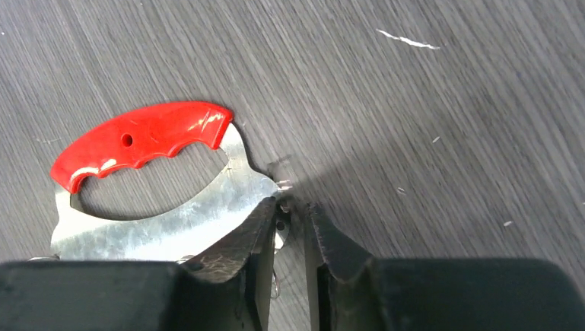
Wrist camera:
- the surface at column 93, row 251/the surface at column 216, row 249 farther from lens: The surface at column 93, row 251.
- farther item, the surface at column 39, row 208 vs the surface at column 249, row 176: The surface at column 39, row 208.
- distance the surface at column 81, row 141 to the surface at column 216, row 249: 5.4 inches.
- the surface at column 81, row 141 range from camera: 7.1 inches.
